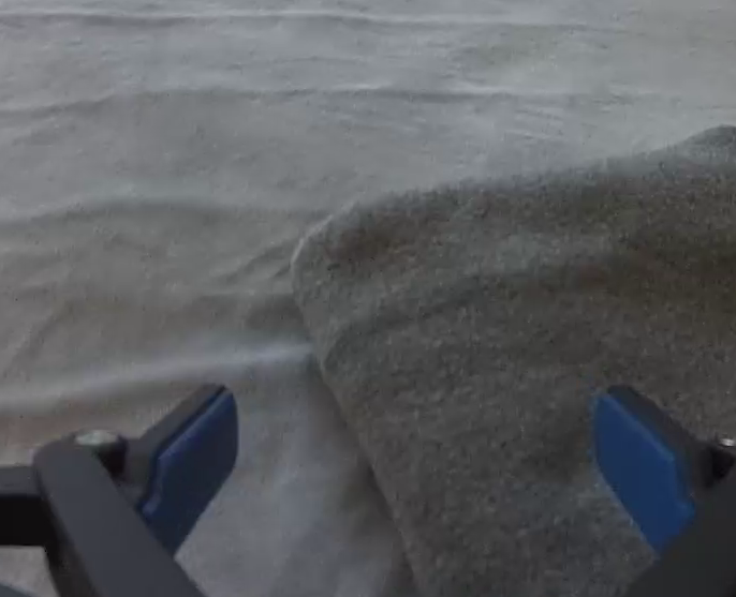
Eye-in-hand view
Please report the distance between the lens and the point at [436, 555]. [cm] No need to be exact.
17
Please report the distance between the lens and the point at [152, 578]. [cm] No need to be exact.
7
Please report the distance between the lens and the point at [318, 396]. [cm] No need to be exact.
20
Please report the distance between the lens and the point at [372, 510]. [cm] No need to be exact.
18
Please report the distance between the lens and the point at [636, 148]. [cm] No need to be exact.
31
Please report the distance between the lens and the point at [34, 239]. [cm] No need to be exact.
22
